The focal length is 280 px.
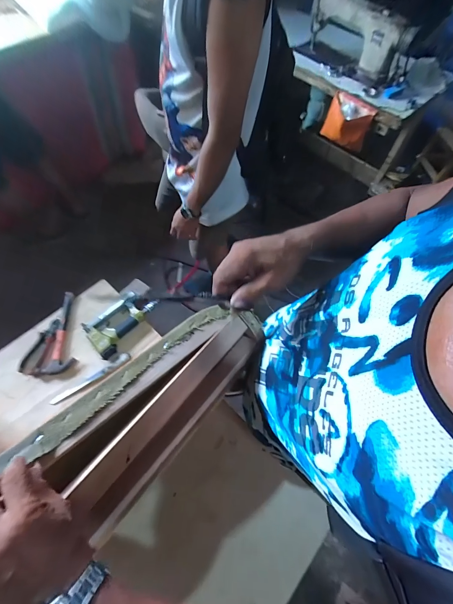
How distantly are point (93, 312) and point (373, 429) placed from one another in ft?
2.972

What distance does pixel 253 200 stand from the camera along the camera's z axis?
1.841 m

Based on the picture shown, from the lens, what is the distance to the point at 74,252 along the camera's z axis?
1.867 metres

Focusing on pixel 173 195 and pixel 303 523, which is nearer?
pixel 303 523

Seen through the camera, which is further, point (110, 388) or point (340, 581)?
point (340, 581)

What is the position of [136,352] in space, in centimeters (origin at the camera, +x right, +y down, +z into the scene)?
(-28.1, 15.7, 90.6)

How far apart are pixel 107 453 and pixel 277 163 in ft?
5.341

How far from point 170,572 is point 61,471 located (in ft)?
1.562

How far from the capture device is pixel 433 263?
0.219m

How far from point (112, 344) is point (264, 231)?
1584 millimetres

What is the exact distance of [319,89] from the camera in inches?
47.77

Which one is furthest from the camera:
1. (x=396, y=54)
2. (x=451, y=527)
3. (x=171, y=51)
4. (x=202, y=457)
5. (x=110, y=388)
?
(x=396, y=54)

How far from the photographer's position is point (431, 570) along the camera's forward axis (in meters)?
0.172

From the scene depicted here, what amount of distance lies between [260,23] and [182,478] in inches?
41.75

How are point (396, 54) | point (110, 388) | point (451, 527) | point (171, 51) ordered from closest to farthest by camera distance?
point (451, 527), point (110, 388), point (171, 51), point (396, 54)

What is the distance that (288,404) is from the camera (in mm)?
344

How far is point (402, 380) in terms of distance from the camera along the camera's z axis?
0.204 m

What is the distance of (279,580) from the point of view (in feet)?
2.304

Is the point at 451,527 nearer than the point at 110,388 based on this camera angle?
Yes

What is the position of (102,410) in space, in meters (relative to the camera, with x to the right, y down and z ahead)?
(-0.163, 0.143, 0.385)

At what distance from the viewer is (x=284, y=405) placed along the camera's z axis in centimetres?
35.6

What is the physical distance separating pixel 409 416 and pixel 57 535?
12.39 inches

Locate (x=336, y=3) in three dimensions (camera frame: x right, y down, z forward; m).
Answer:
(0.424, -1.147, 1.027)
